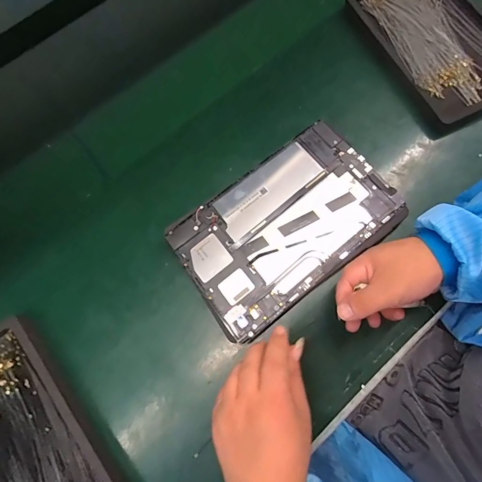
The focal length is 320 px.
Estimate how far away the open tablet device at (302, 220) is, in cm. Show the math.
Edge pixels: (200, 294), (371, 166)
True span ≈ 24.4 cm
Span in the image = √((371 − 200)² + (294 − 166)²) = 214 px
Distance from the camera = focal length × true span ÷ span in the image = 320 × 24.4 ÷ 214 = 36.5 cm
